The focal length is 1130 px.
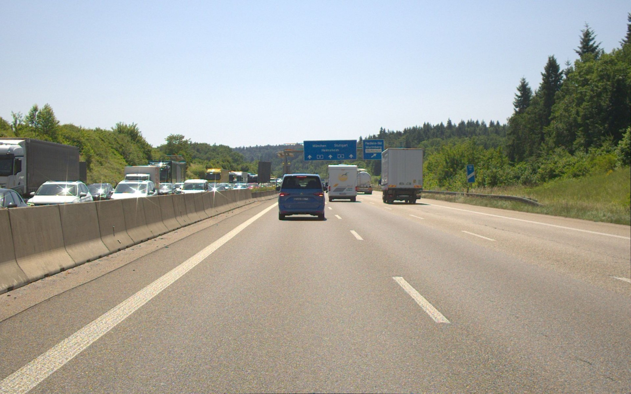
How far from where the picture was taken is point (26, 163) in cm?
5893

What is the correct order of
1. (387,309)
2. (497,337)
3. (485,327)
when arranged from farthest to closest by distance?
(387,309) → (485,327) → (497,337)

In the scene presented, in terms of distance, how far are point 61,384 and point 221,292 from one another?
693cm

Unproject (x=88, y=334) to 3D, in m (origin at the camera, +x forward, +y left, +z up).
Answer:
(11.10, 2.22, -1.39)

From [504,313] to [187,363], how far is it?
4973 mm

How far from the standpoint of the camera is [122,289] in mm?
15803

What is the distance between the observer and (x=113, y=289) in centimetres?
1567

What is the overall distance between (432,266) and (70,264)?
6358mm

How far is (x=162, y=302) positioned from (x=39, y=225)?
4.72 meters

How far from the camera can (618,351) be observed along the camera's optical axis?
402 inches

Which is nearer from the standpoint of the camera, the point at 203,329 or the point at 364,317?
the point at 203,329

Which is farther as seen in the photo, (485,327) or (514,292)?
(514,292)

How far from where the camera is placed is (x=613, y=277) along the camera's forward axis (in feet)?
59.0

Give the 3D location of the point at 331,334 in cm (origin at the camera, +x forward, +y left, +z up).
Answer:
(1121, -18, -140)

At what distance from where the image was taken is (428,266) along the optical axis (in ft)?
66.6

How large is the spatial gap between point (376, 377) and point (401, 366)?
519mm

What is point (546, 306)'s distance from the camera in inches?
545

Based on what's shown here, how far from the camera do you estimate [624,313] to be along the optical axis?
13.2 m

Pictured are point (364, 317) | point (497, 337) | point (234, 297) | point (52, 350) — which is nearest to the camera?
point (52, 350)

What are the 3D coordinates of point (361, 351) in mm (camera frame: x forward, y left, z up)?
(10114, -434, -1412)

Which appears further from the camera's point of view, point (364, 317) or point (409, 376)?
point (364, 317)

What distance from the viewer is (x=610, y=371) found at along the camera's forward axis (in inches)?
359

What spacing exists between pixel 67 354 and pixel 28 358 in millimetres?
381
